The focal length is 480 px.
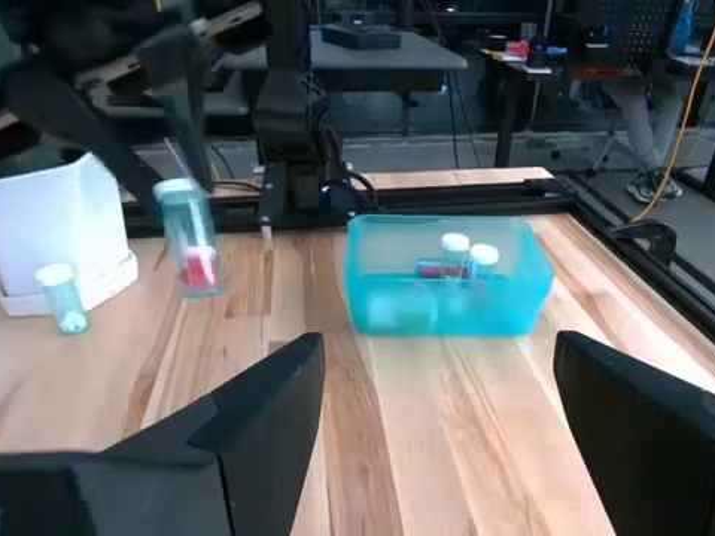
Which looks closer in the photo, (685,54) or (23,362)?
(23,362)

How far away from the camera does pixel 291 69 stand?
52.7cm

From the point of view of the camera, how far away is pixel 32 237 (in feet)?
1.39

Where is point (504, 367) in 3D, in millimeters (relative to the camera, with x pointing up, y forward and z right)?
(-83, 394, 123)

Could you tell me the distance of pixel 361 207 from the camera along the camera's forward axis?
0.63 metres

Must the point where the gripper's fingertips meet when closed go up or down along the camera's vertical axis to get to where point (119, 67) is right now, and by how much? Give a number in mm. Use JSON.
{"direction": "up", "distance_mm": 115}

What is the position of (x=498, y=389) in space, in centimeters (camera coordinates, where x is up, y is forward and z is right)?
(-9.6, 37.3, 11.2)

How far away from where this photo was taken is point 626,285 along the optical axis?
492 millimetres

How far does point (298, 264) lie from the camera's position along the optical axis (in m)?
0.54

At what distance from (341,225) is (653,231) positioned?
1.236 feet

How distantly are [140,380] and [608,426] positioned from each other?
384 mm

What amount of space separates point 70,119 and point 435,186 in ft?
1.74

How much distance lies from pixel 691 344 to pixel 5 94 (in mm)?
513

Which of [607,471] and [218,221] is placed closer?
[607,471]

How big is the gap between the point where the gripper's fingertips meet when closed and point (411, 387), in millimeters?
282

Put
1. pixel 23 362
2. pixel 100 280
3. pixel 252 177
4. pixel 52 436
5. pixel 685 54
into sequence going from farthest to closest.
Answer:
1. pixel 685 54
2. pixel 252 177
3. pixel 100 280
4. pixel 23 362
5. pixel 52 436

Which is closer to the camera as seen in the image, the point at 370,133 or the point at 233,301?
the point at 233,301

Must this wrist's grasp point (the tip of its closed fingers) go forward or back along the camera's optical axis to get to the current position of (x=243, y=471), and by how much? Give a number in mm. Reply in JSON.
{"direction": "back", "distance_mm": 42}

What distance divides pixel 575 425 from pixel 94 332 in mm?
448

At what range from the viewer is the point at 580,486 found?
0.30 metres

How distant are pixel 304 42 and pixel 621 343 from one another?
43.9 cm

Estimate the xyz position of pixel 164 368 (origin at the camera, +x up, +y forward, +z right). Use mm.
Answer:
(-82, 405, -156)

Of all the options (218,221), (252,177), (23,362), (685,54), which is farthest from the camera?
(685,54)

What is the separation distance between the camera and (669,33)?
6.586ft

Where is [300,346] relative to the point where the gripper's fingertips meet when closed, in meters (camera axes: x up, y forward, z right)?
(0.003, -0.009, -0.032)

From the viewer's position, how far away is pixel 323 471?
317mm

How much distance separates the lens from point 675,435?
0.203 feet
